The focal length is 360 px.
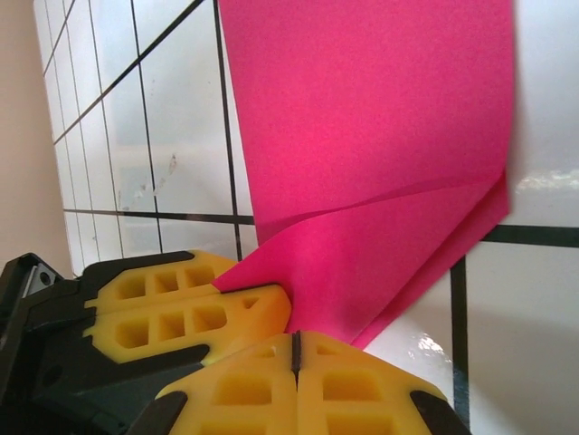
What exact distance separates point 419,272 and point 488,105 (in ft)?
0.138

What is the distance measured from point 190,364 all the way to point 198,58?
137 mm

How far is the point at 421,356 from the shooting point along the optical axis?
97 mm

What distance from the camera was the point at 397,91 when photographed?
0.092 metres

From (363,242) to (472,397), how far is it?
47mm

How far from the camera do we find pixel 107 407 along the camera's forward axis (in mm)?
101

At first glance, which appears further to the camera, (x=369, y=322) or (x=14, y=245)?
(x=14, y=245)

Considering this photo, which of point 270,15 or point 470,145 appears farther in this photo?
point 270,15

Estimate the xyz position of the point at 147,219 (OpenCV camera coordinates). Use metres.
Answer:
(-0.101, -0.001, 0.254)

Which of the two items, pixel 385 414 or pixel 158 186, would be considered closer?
pixel 385 414

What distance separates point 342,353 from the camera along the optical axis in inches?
3.03

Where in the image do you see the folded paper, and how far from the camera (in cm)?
(380, 163), 9.8 cm

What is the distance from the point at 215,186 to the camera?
0.172m

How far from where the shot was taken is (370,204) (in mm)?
100

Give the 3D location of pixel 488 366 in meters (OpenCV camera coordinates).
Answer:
(0.047, 0.034, 0.084)

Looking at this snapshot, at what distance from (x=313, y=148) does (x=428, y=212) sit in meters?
0.046

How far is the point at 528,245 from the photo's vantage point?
7.4cm

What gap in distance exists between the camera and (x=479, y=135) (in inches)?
3.06
